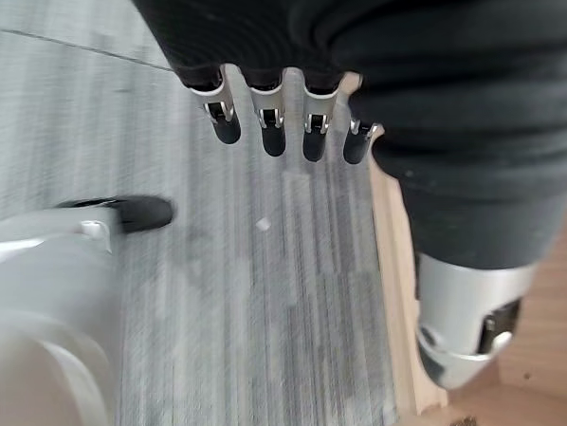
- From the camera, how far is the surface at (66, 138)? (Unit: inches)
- 21.9 in.
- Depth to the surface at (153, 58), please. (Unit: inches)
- 26.4 in.
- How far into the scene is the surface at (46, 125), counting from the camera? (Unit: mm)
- 549 mm.
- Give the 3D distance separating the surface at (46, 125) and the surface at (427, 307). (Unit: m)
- 0.682 m.
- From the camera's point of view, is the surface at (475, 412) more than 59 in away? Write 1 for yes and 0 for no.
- 0
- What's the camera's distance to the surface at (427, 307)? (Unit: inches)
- 2.9 in.
